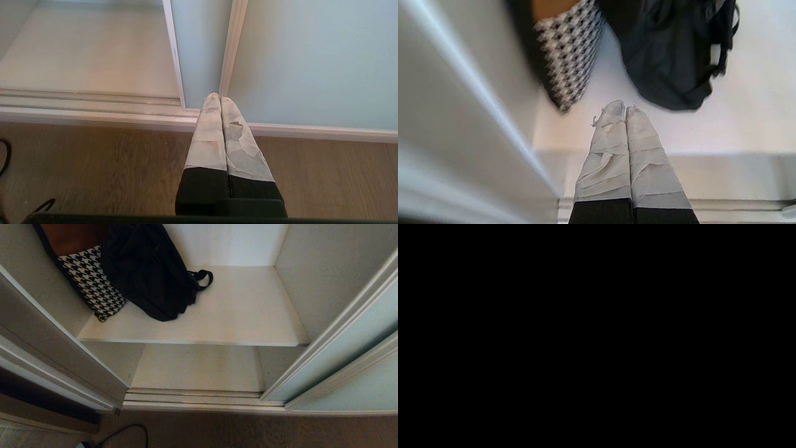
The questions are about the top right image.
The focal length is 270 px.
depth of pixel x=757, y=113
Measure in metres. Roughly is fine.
Close to 0.53 m.
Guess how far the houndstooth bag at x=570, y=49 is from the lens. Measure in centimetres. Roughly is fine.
45 cm from the camera.
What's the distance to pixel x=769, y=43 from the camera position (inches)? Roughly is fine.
25 in.
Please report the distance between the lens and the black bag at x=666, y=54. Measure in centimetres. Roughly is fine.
About 46 cm.
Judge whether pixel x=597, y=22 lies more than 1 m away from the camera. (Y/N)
N
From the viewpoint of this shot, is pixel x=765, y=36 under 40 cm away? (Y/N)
N
